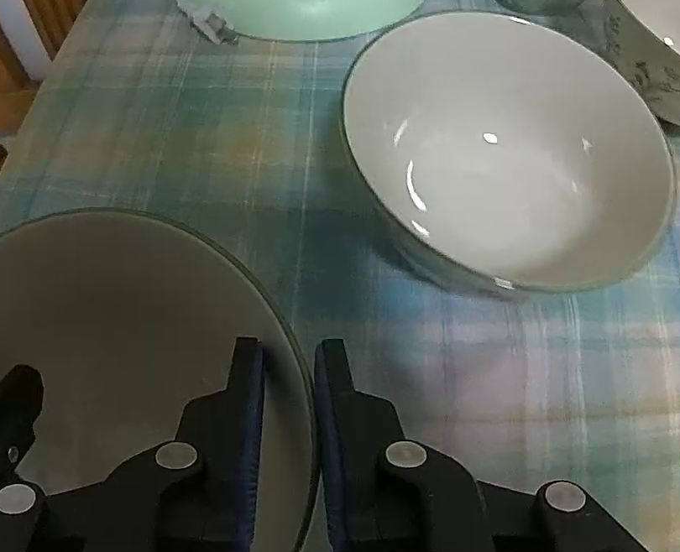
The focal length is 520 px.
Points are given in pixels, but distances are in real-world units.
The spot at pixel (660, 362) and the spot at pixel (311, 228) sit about 17.0 cm from each other.
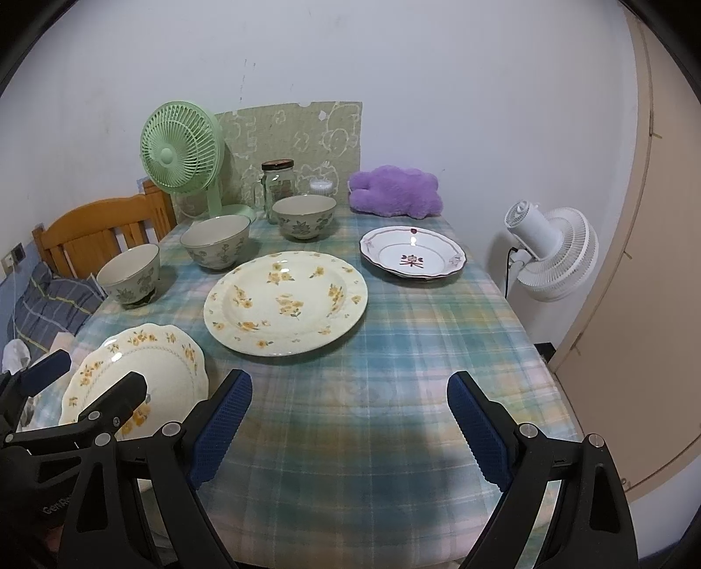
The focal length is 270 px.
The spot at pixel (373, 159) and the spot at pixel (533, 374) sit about 59.4 cm from each other.
